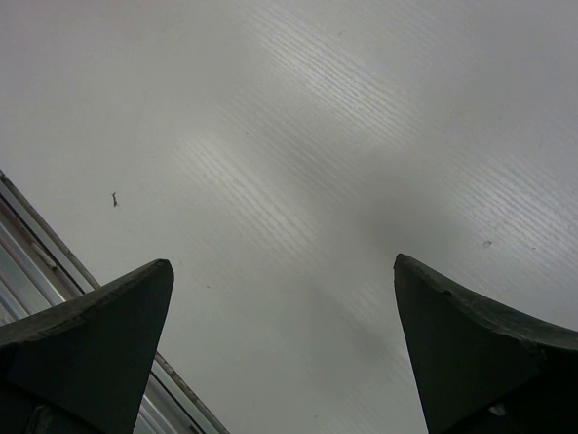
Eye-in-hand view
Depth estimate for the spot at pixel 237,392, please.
0.297 meters
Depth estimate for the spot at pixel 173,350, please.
0.316 meters
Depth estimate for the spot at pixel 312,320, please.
0.273 meters
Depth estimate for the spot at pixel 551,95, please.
0.216 meters
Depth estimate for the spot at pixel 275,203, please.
0.279 meters
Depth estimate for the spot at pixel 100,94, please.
0.331 meters
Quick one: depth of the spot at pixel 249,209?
0.286 meters
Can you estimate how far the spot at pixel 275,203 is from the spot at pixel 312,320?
0.087 meters
